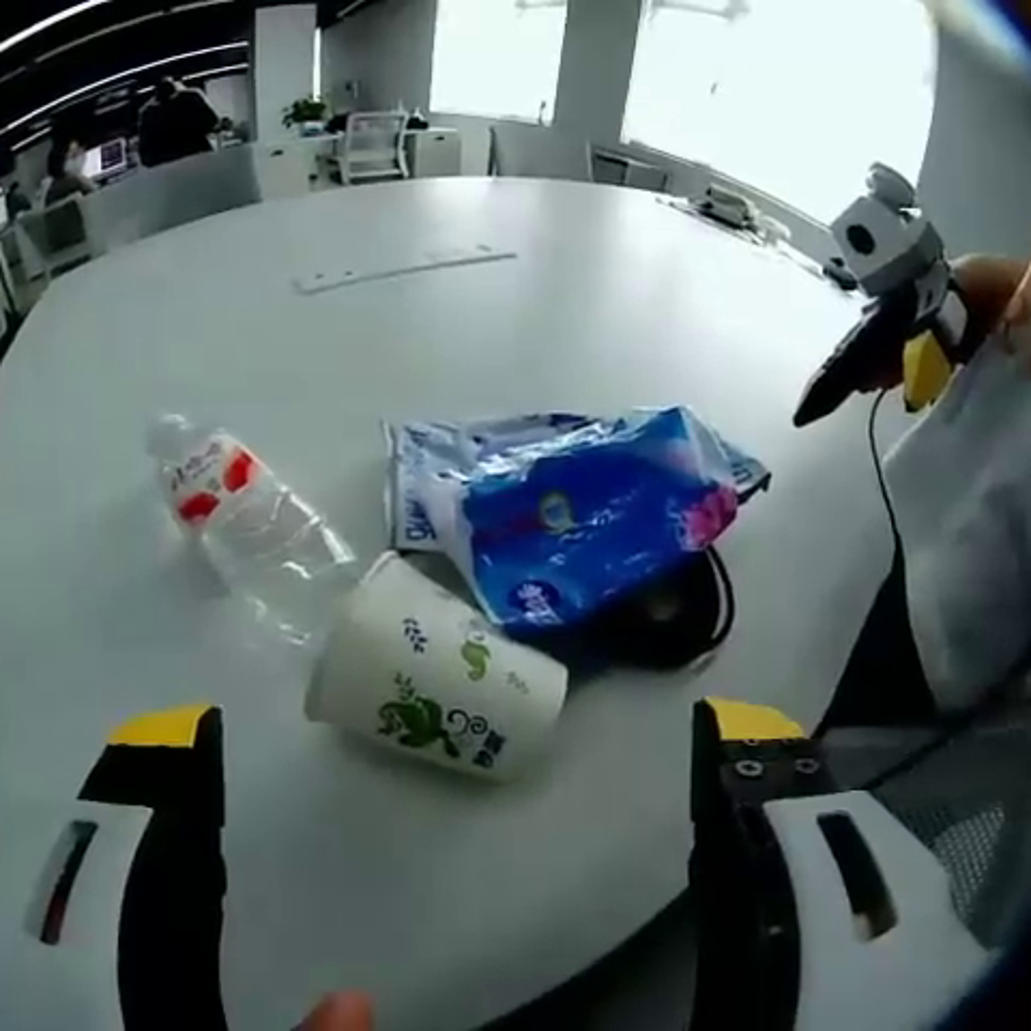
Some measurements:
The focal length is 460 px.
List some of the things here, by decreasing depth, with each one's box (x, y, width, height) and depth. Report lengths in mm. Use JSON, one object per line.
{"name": "white office chair", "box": [329, 112, 79, 73], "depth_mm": 2402}
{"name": "white office chair", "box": [490, 122, 103, 61], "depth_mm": 1168}
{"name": "blue plastic package", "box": [389, 408, 380, 223], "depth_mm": 188}
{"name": "clear plastic bottle", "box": [148, 415, 213, 232], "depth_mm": 185}
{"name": "white paper cup", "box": [305, 552, 262, 228], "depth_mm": 141}

